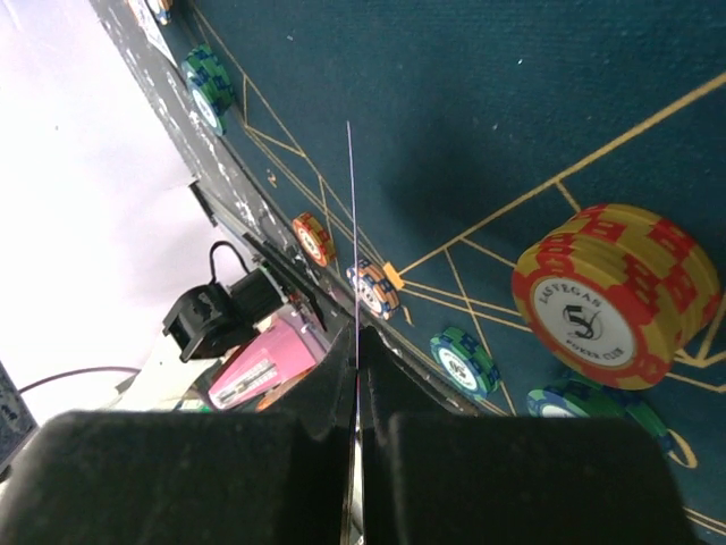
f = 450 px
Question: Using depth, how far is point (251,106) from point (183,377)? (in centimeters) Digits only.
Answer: 40.2

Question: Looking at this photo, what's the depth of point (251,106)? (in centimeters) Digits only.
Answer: 27.6

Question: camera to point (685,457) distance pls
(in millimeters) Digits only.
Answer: 139

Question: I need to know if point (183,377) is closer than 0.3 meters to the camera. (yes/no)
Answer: no

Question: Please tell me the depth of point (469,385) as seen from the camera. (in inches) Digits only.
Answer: 9.0

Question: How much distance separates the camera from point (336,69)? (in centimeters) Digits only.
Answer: 17.1

